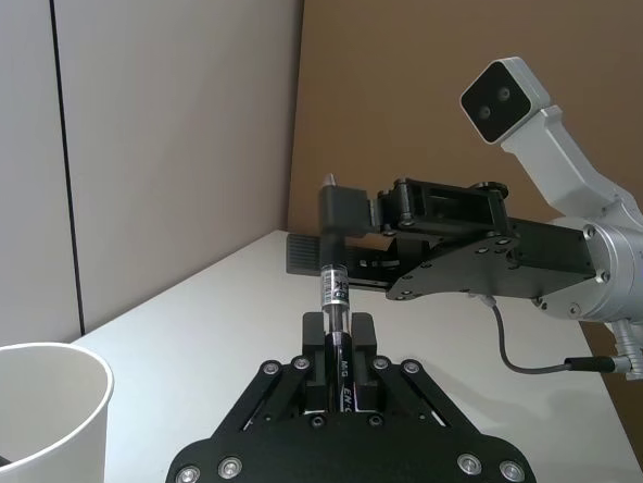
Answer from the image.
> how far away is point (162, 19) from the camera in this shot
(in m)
That's 0.452 m.
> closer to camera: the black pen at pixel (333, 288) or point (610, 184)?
Going with the black pen at pixel (333, 288).
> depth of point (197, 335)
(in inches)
Around 18.1 in.
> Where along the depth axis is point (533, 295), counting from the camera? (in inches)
Maybe 9.6 in.
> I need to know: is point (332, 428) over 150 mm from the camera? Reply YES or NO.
NO.
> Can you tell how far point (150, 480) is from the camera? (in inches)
Its depth is about 11.3 in.
